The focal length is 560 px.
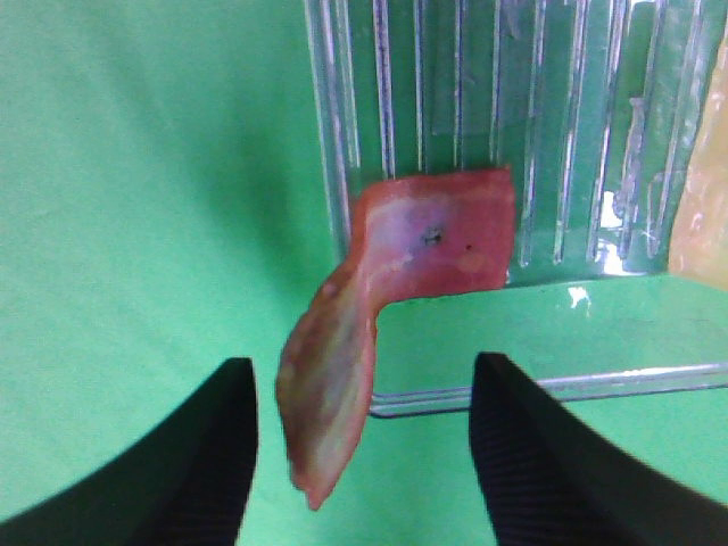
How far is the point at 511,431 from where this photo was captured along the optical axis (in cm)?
9.4

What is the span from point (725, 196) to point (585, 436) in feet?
0.402

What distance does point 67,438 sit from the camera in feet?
0.701

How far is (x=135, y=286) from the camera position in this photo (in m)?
0.186

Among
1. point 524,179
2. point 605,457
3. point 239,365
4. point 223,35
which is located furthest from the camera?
point 524,179

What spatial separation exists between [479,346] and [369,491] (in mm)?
105

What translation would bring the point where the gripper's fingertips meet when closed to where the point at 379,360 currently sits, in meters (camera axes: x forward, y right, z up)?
(0.040, 0.005, 0.000)

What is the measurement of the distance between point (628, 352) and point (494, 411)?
77 mm

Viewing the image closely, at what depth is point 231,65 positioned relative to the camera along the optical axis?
157 mm

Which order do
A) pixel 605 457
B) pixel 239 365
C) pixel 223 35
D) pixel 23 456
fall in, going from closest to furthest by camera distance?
pixel 605 457 < pixel 239 365 < pixel 223 35 < pixel 23 456

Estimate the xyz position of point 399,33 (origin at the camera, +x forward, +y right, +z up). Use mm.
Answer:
(154, 10, 59)

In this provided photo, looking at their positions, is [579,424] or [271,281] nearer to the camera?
[579,424]

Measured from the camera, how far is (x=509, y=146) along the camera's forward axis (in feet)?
0.557

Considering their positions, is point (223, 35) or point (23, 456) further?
point (23, 456)

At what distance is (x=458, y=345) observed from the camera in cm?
16.5

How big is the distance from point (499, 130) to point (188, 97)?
91 mm

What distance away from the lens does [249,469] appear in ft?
0.367

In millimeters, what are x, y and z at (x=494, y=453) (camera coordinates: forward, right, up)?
(104, 24, -38)

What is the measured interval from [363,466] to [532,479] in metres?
0.154

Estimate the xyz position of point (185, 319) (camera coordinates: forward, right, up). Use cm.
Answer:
(19.3, -6.0, -2.4)

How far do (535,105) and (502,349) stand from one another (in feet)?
0.236

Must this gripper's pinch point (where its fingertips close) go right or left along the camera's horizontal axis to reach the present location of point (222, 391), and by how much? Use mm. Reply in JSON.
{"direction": "left", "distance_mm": 24}

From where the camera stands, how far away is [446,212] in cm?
17.3

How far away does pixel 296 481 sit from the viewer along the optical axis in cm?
10.7

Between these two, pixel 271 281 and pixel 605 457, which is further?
pixel 271 281

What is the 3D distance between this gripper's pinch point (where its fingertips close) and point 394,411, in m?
0.033

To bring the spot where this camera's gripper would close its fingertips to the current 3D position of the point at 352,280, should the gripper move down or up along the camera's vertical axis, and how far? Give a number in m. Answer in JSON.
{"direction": "up", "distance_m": 0.025}
